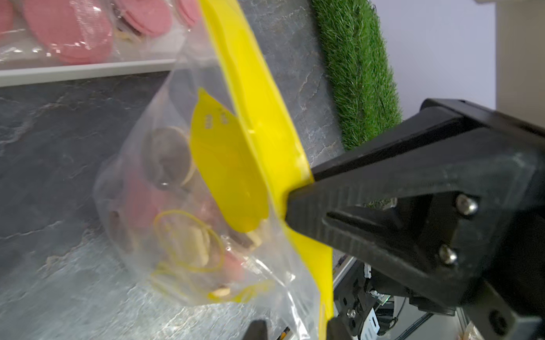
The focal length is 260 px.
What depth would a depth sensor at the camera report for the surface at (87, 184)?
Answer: About 19.8 cm from the camera.
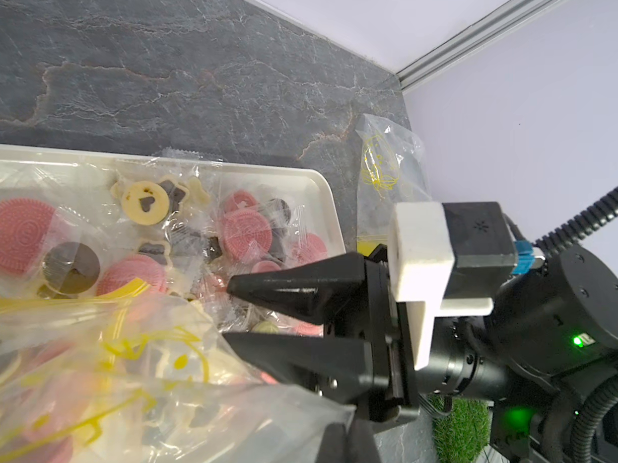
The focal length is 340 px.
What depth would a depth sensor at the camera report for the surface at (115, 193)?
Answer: About 25.7 cm from the camera.
